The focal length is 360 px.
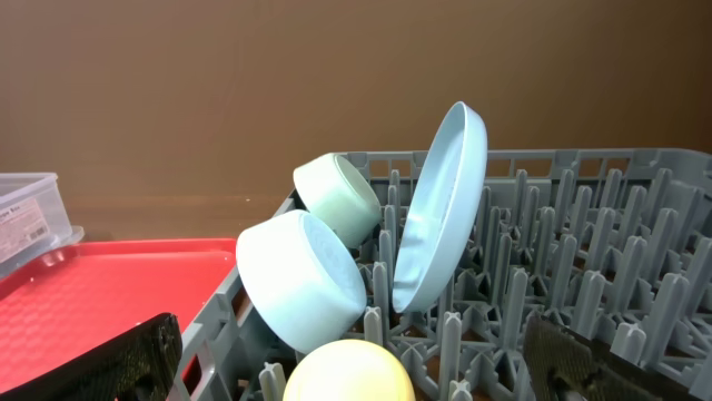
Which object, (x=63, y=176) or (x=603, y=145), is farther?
(x=63, y=176)

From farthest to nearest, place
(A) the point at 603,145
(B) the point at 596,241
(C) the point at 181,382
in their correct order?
(A) the point at 603,145, (B) the point at 596,241, (C) the point at 181,382

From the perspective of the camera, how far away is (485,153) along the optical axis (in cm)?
24.5

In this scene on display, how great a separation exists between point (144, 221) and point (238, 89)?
272 millimetres

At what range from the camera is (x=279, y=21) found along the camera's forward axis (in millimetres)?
544

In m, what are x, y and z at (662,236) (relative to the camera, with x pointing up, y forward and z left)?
(-0.038, 0.361, -0.313)

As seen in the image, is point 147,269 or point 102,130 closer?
point 147,269

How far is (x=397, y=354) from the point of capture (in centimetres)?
30.8

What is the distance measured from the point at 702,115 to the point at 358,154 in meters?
0.507

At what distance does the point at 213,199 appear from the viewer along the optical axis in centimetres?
67.0

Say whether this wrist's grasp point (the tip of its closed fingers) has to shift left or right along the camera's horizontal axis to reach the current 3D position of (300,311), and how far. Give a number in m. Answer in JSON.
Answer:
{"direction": "left", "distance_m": 0.035}

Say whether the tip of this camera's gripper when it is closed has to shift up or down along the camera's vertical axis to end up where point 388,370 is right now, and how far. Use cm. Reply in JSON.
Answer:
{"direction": "down", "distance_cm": 4.5}

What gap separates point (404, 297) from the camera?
32.3 cm

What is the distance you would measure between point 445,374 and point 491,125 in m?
0.428

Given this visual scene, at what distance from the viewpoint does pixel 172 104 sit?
0.619 metres

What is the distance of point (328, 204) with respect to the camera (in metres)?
0.378

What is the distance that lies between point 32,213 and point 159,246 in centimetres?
17.5

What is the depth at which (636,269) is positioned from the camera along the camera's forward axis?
0.314 m

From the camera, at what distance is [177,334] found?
0.095 m

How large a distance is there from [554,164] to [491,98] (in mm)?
140

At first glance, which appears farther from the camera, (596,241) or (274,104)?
(274,104)

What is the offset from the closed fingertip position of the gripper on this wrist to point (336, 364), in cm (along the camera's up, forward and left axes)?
(-4.3, 7.4, 0.7)

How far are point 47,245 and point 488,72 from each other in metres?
0.692

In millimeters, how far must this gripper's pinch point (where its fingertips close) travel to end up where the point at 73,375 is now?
58

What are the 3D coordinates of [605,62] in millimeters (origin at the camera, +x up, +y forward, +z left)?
(196, 515, -365)

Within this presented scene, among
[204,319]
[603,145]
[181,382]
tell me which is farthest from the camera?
[603,145]

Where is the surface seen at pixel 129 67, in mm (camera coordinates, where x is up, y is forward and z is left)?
(221, 601, 375)
